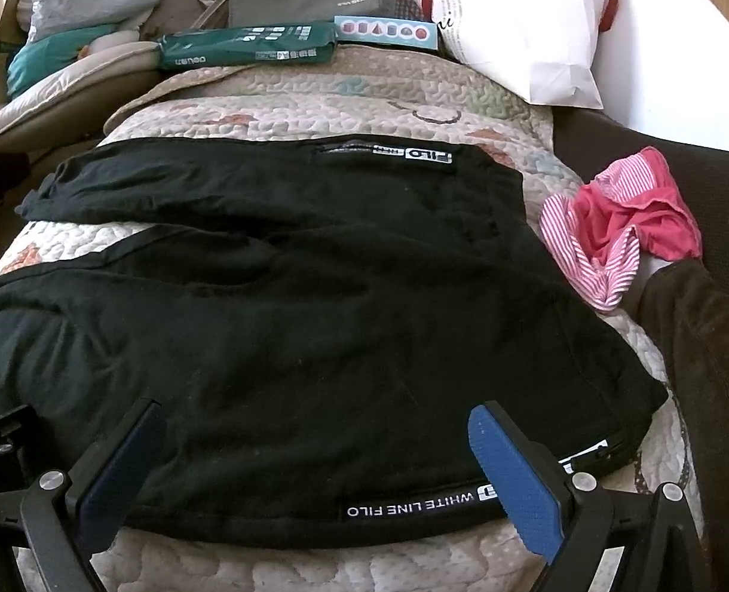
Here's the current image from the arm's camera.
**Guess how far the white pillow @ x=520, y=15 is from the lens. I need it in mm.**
~429 millimetres

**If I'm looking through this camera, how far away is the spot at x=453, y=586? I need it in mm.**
~110 millimetres

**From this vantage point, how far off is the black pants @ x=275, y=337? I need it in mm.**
~190 millimetres

